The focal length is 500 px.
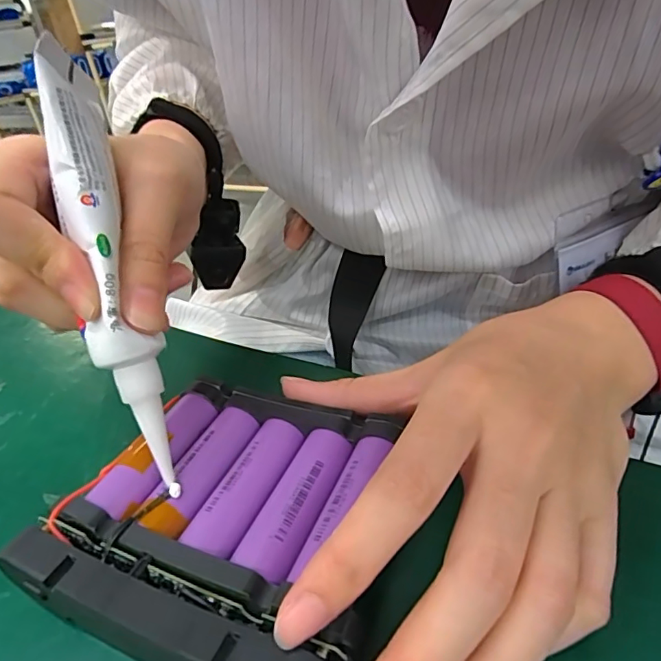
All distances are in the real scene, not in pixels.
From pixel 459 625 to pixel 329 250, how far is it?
252mm

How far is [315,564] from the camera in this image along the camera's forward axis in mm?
129

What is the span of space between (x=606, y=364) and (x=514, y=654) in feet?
0.397

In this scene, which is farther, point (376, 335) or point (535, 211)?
point (376, 335)

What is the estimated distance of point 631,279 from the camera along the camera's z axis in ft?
0.728

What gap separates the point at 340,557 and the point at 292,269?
256mm

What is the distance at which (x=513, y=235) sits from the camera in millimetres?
276

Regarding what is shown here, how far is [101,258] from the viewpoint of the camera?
0.535 feet

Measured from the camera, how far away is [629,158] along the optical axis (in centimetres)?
26.0

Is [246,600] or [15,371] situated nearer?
[246,600]

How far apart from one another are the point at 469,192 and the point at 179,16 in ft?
0.558

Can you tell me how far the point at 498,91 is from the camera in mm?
217

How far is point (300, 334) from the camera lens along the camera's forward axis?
362mm

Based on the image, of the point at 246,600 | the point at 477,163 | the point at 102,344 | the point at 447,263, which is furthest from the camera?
the point at 447,263

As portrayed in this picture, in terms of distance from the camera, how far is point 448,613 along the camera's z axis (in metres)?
0.120

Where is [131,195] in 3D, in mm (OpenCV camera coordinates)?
(-73, -49, 184)

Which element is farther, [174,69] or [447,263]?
[174,69]

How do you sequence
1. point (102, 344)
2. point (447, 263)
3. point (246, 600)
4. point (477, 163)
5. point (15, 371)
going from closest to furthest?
point (246, 600) → point (102, 344) → point (477, 163) → point (447, 263) → point (15, 371)

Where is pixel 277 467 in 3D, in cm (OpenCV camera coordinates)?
(-2.0, 5.2, 19.2)

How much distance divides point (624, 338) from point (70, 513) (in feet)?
0.728

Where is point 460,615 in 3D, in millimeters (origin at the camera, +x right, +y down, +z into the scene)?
(31, 67, 120)

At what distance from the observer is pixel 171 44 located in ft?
1.086

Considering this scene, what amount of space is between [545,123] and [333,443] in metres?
0.161
